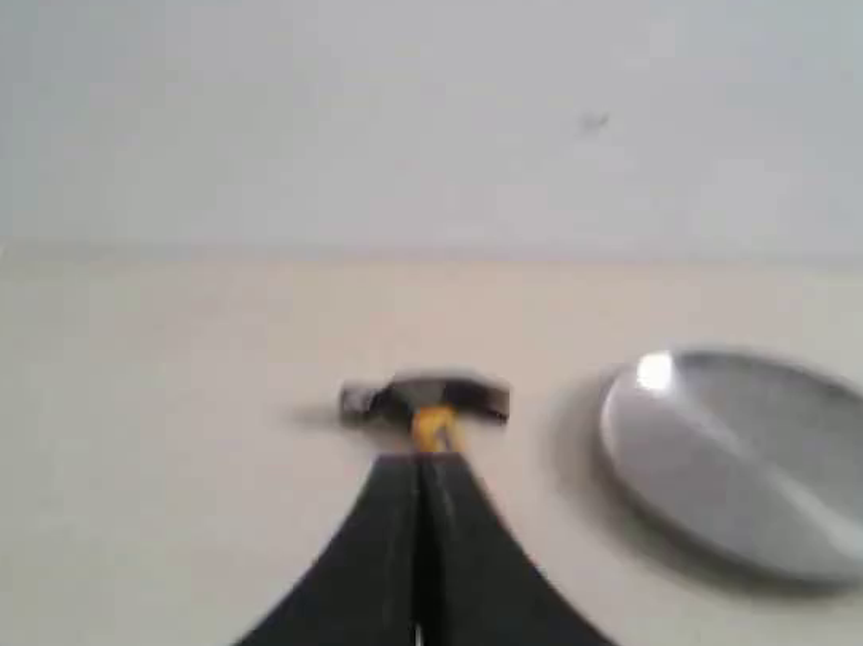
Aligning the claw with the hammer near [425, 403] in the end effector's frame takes 0.1 in right and 6.3 in down.
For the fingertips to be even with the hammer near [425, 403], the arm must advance 13.3 in.
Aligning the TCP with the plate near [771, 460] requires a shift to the right.
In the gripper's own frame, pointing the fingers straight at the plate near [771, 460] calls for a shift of 8.4 in right and 7.4 in down.
